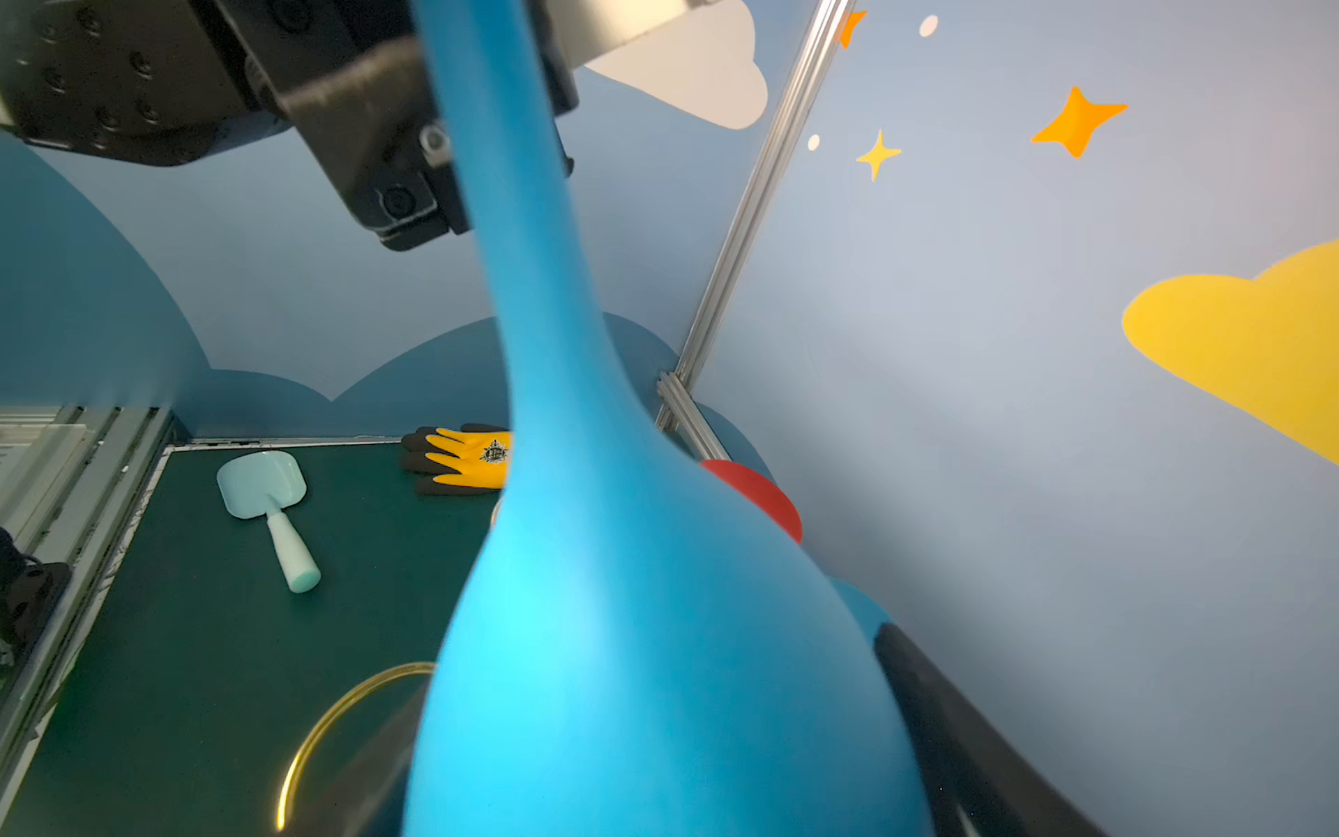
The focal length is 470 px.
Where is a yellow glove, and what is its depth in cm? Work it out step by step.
Location: (467, 455)
Edge pixels: (456, 431), (456, 494)
Apparent size = 494 − 431 = 63 px
Real size ≈ 8.9 cm
Distance = focal length × real size / apparent size = 470 × 8.9 / 63 = 66.4 cm
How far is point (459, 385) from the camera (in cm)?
73.8
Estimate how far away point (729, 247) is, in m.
0.790
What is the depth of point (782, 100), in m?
0.698
